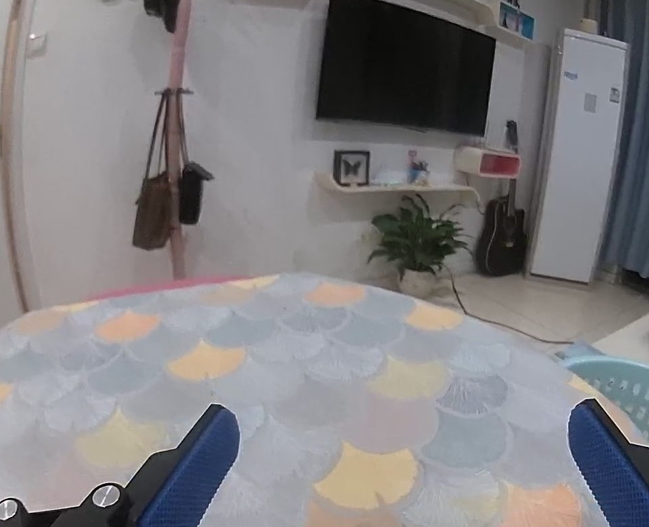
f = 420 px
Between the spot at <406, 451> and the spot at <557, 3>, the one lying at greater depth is the spot at <557, 3>.
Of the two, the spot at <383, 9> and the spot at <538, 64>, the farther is the spot at <538, 64>.
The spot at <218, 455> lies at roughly 0.3 ft from the camera.
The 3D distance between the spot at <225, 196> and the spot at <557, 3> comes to 8.5 ft.
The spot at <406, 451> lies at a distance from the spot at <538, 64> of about 9.5 ft.
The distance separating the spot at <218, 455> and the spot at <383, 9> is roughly 6.7 ft.
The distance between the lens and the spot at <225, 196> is 5.7 ft.
